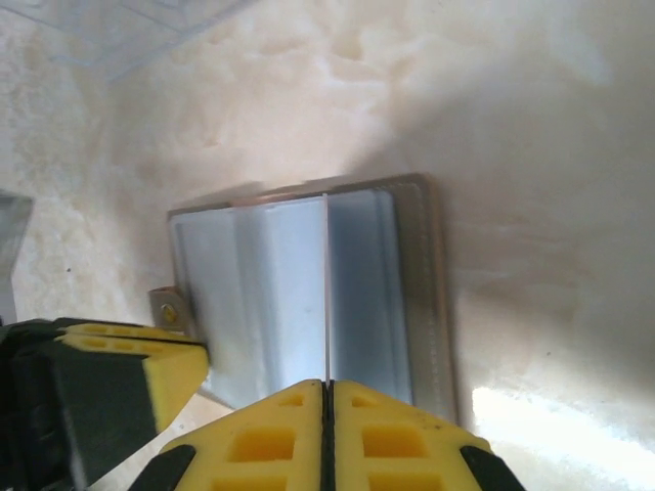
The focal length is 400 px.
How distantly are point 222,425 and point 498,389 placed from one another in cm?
8.0

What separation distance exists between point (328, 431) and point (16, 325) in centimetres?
17.4

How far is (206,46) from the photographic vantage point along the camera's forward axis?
0.593 ft

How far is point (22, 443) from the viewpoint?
15.0 centimetres

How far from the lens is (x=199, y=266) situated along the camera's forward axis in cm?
20.8

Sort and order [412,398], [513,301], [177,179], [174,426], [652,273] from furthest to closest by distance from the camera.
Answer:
1. [174,426]
2. [177,179]
3. [412,398]
4. [513,301]
5. [652,273]

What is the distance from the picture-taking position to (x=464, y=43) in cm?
10.6

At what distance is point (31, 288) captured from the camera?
46.1cm

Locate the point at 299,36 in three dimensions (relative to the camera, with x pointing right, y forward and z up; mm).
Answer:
(-10, 144, 77)

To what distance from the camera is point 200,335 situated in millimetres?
206

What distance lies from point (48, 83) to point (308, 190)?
0.306m

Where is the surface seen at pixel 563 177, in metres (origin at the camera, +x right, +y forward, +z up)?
(0.056, 0.096, 0.017)

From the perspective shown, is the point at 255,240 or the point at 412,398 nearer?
the point at 412,398

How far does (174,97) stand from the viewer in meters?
0.204

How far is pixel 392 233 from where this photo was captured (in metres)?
0.127

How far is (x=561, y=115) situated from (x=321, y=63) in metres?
0.080

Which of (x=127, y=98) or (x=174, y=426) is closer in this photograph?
(x=127, y=98)
